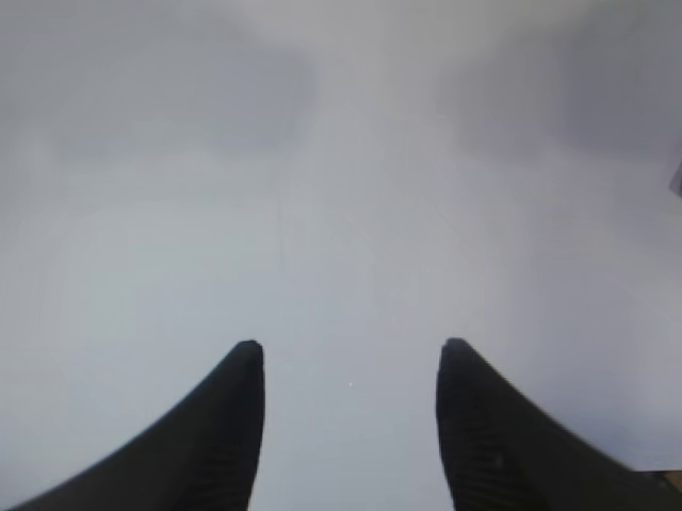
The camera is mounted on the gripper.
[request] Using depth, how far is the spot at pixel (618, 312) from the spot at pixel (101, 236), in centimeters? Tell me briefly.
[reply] roughly 26.0 centimetres
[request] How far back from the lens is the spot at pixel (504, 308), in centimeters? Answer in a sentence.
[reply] The depth is 26.9 centimetres.
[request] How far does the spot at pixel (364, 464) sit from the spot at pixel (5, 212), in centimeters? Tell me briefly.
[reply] About 21.7 centimetres apart.
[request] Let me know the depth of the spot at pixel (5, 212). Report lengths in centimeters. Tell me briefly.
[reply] 24.3 centimetres.
